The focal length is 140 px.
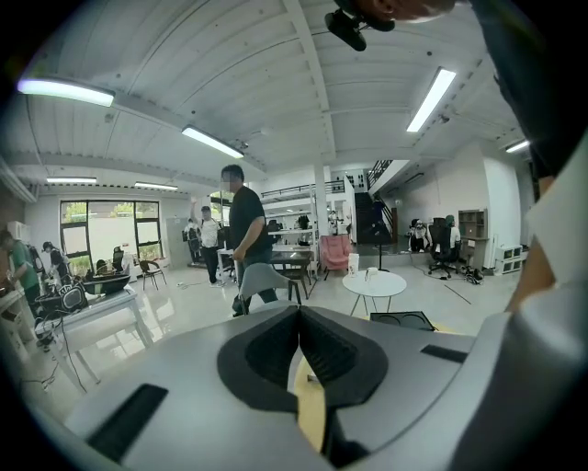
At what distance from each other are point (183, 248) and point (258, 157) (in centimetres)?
414.8

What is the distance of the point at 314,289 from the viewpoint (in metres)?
2.45

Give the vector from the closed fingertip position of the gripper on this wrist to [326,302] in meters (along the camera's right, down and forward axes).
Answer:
(0.436, 0.951, 1.893)

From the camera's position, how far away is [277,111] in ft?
5.45

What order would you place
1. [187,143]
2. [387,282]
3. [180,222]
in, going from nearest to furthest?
[387,282], [187,143], [180,222]

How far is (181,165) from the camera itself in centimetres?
255.6

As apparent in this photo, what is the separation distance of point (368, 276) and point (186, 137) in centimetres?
327.7

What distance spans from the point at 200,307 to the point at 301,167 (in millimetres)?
3739

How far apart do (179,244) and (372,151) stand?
6542mm

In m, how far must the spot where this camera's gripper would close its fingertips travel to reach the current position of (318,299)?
2.23

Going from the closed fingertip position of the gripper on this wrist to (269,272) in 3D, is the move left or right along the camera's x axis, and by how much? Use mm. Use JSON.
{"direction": "left", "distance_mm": 282}

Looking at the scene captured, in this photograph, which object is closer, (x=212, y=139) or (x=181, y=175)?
(x=212, y=139)

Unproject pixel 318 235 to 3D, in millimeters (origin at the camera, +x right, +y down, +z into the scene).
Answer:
(526, -24, 3514)

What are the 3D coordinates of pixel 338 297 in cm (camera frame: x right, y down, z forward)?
(65.8, 97.9, 209.4)

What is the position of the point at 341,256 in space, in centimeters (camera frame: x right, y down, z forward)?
(98.8, 43.8, 306.0)

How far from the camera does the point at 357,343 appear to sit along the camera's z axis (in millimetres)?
61

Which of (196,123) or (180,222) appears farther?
(180,222)

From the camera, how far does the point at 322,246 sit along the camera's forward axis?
3172mm

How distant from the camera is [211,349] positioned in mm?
57

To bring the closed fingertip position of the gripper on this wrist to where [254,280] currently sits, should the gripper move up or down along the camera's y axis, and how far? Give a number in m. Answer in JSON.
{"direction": "down", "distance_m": 0.349}

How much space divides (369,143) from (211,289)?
15.098 feet

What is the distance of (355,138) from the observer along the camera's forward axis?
239.7 cm

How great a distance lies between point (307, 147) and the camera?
2803 millimetres

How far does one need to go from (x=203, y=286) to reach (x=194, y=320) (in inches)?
51.31

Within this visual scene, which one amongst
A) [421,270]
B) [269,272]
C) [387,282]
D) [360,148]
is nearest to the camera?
[387,282]

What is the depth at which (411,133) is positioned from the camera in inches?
75.59

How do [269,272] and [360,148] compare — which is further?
[360,148]
